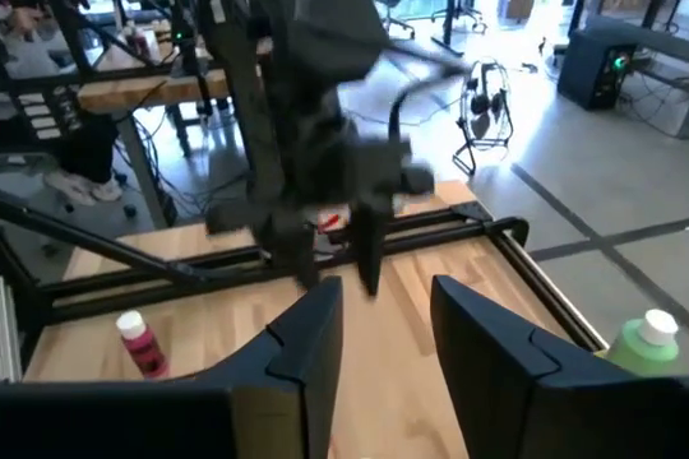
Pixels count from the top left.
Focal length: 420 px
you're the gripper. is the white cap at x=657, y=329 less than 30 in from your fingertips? Yes.
